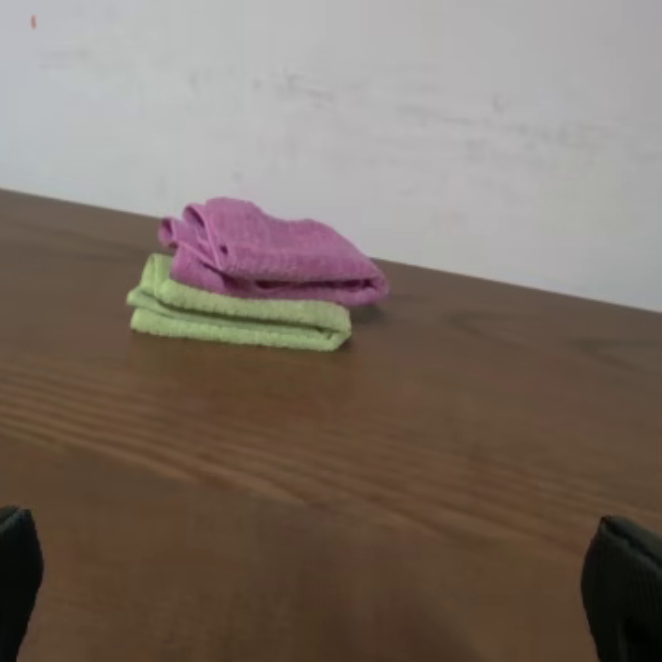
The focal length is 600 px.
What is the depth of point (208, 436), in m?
0.361
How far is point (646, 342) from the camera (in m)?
0.541
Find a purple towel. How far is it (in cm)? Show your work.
Pixel: (252, 256)
Endpoints: (159, 232), (384, 277)
Apparent size = √((384 - 159)² + (277 - 232)²) = 229 px
True size ≈ 17.5 cm
Depth = focal length × true size / apparent size = 600 × 17.5 / 229 = 45.9 cm
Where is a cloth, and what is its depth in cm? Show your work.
Pixel: (182, 311)
Endpoints: (137, 288), (336, 346)
Apparent size = √((336 - 137)² + (346 - 288)²) = 207 px
True size ≈ 15.4 cm
Depth = focal length × true size / apparent size = 600 × 15.4 / 207 = 44.6 cm
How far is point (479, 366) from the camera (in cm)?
46.7
